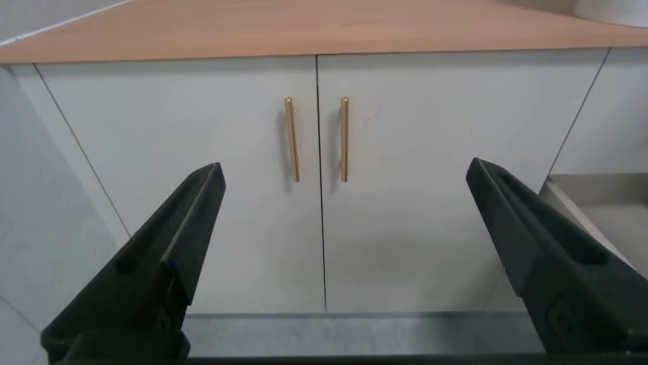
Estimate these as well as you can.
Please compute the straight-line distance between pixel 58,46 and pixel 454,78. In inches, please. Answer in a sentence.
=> In the real scene, pixel 58,46 and pixel 454,78 are separated by 22.6 inches, point to point.
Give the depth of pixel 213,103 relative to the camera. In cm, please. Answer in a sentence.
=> Pixel 213,103 is at a depth of 49.7 centimetres.
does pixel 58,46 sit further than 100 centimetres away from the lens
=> No
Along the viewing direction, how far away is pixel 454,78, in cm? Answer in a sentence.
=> The distance from the camera to pixel 454,78 is 47.7 centimetres.
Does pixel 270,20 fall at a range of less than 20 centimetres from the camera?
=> No
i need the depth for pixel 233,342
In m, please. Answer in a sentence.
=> Along the camera's viewing axis, pixel 233,342 is 0.923 metres out.
